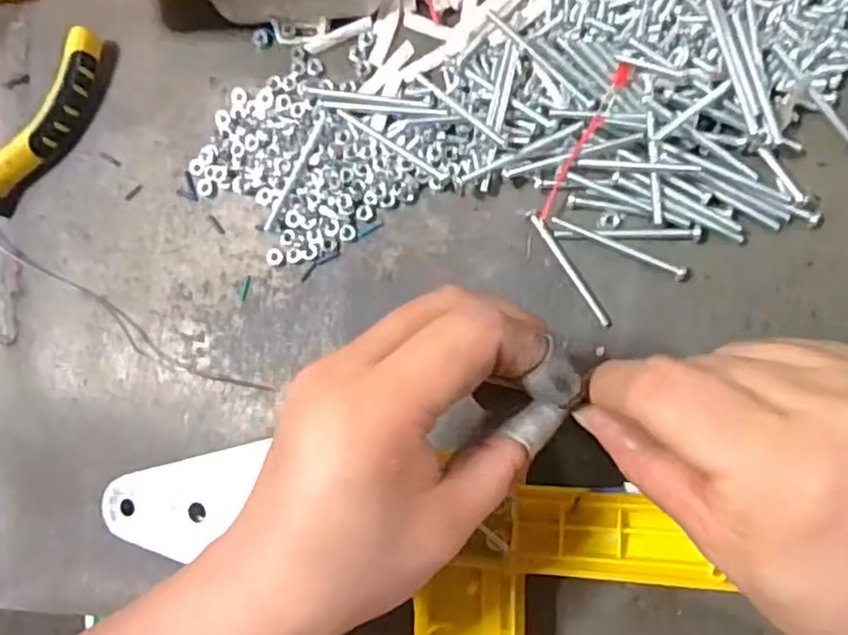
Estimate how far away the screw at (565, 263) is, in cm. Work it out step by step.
Opposite edges: (531, 213), (608, 328)
Actual size ≈ 5.7 cm
Apparent size = √((608 − 531)² + (328 − 213)²) = 138 px
Focal length ≈ 690 px
Depth = focal length × actual size / apparent size = 690 × 5.7 / 138 = 28.5 cm
